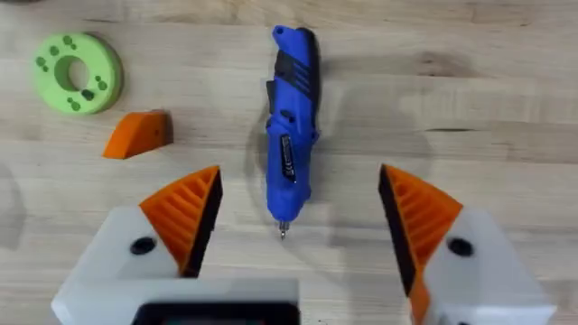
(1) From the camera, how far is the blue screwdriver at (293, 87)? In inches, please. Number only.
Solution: 13.0
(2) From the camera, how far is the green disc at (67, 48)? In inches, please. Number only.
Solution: 13.7
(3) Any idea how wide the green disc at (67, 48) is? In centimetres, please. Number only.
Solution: 8.9
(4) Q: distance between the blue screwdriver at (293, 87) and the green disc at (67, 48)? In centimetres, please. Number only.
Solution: 24.3
